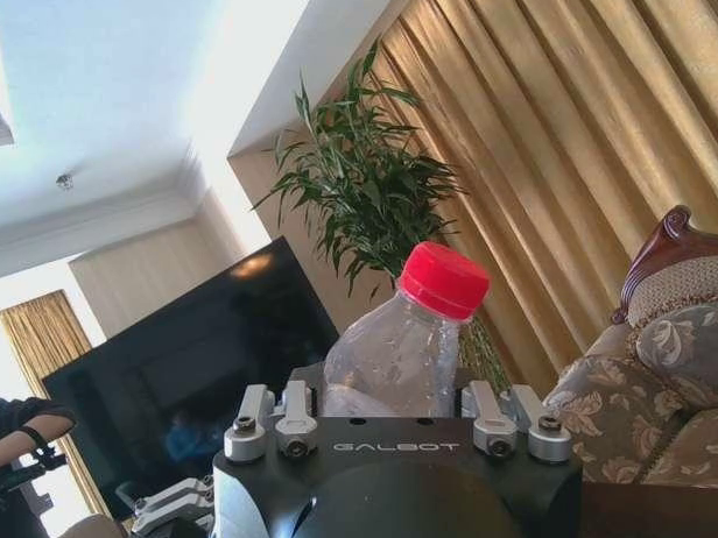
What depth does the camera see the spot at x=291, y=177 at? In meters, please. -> 2.199 m
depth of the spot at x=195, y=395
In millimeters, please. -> 2441 mm
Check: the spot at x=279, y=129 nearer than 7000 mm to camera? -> yep
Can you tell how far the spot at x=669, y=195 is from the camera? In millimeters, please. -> 1864 mm
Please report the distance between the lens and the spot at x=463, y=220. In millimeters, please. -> 2635 mm
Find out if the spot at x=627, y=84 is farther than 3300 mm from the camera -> nope
